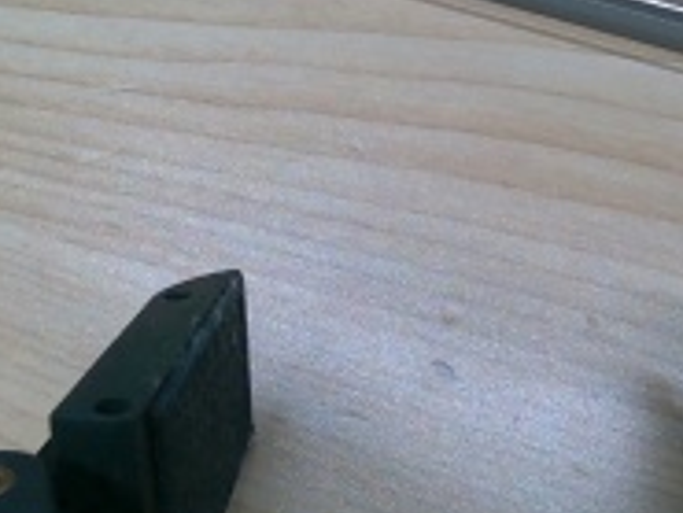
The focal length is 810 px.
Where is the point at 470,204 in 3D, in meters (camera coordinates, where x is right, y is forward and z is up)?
(0.020, 0.123, 0.008)

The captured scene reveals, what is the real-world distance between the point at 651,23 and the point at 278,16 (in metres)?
0.066

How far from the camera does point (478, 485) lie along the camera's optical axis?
99mm

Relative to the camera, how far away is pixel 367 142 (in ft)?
0.429

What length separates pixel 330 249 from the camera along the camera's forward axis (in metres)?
0.120

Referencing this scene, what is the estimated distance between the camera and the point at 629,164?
125 millimetres

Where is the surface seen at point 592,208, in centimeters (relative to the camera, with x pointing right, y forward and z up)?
(3.9, 12.1, 0.7)

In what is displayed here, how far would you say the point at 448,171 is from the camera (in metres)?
0.126

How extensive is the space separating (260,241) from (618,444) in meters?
0.059

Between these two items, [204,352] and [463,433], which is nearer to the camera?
[204,352]

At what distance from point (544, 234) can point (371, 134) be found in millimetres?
33

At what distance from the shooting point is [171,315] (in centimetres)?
7.8

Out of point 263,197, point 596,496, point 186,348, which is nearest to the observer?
point 186,348

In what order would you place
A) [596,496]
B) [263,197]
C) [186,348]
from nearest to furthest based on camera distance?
1. [186,348]
2. [596,496]
3. [263,197]

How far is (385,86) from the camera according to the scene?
137 mm

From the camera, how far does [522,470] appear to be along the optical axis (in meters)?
0.100

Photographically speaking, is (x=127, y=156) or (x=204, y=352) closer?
(x=204, y=352)

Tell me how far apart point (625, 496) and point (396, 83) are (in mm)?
76

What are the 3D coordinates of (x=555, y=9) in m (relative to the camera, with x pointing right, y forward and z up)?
(0.038, 0.143, 0.044)

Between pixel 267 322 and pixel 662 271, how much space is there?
0.058 meters

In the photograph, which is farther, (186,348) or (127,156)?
(127,156)

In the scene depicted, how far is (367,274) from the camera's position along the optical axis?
11.7cm
